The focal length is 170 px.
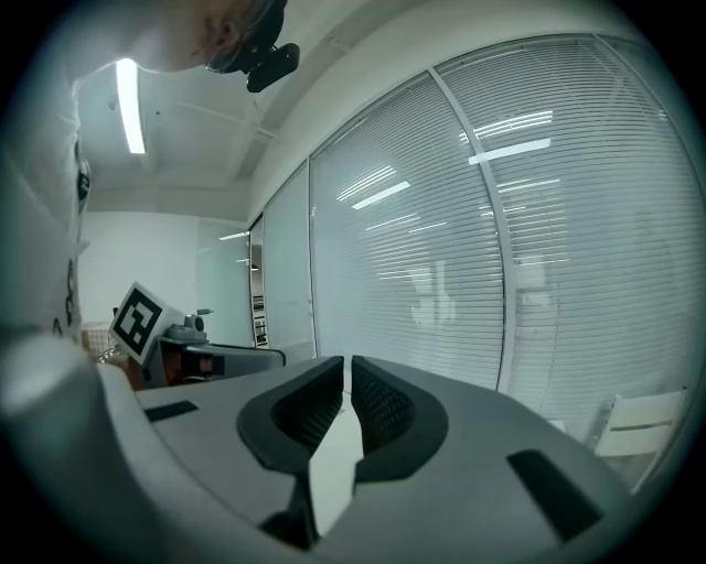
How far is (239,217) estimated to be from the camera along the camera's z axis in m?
2.59

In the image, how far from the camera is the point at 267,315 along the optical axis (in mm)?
1826

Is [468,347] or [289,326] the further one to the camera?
[289,326]

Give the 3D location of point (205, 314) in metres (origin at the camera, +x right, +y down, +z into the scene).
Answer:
(-2.202, 0.541, 1.969)

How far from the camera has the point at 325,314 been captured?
1.06 metres

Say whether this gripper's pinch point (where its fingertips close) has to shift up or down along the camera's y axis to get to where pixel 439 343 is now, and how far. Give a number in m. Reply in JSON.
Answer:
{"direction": "down", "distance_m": 0.204}

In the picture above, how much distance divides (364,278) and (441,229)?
1.402 feet

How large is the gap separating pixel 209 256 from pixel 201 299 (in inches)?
26.63

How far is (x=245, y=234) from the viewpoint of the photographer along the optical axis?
2652mm

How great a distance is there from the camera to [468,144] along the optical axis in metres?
0.47

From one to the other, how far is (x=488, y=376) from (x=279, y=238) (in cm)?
183.1

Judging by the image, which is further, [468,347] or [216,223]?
[216,223]

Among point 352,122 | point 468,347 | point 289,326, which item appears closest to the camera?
point 468,347

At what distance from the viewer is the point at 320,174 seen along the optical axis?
1111 mm

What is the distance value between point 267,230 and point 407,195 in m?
1.75

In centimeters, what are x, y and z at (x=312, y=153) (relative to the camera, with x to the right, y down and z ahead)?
(-33.9, -103.1, 116.8)

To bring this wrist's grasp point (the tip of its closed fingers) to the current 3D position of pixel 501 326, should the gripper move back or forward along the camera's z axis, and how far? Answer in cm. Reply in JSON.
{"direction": "forward", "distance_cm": 33.5}

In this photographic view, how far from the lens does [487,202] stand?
18.12 inches

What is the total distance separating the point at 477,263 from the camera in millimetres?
502

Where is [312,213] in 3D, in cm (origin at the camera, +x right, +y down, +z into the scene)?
(-30.4, -48.2, 116.7)

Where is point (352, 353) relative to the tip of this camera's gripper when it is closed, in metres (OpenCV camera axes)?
(-0.001, 0.377, 0.801)

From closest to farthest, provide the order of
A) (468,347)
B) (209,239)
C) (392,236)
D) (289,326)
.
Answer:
(468,347) < (392,236) < (289,326) < (209,239)

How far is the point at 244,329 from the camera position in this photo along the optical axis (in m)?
2.46

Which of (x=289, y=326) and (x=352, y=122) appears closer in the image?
(x=352, y=122)

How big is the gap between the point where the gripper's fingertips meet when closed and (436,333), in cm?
62.0

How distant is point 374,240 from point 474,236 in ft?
1.45

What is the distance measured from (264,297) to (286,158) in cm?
167.3
